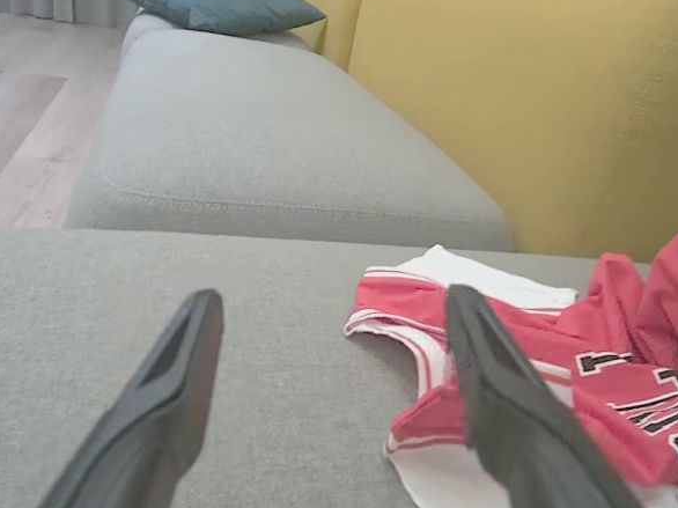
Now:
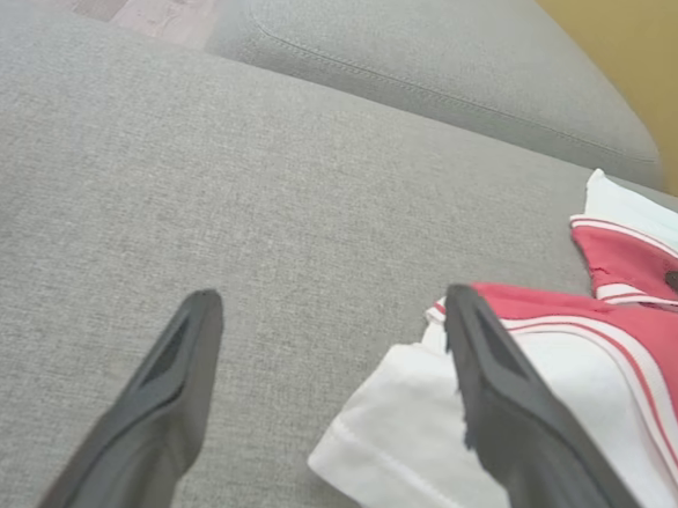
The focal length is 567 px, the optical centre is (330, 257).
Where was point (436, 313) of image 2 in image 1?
[254, 439]
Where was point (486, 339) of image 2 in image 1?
on the gripper
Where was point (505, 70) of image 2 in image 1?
[346, 172]
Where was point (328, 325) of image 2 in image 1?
hidden
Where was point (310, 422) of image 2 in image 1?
out of view
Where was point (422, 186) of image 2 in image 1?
[250, 314]
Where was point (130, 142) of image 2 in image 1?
out of view
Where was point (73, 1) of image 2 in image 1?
out of view
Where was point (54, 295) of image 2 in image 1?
out of view
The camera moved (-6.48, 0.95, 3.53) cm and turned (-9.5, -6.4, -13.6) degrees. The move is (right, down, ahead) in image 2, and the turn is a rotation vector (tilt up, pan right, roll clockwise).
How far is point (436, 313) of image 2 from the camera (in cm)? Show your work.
In image 1: (254, 439)
Lens distortion: small
Corrected for the turn = (254, 439) rotated by (9.5, 6.4, 13.6) degrees = (291, 325)
Disparity in x = 291 - 436 = -145 px
Pixels from centre = 291 - 330 = -39 px
Depth = (focal length * move right - pixels from centre * move ahead) / disparity = (567 * (-6.48) - (-39) * 3.53) / (-145) = (-3674.16 - (-137.67)) / (-145) = -3536.49 / (-145) = 24.4 cm
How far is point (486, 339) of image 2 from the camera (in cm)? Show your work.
In image 1: it moves with the camera, so can't triangulate
Depth by eye ≈ 8.8 cm
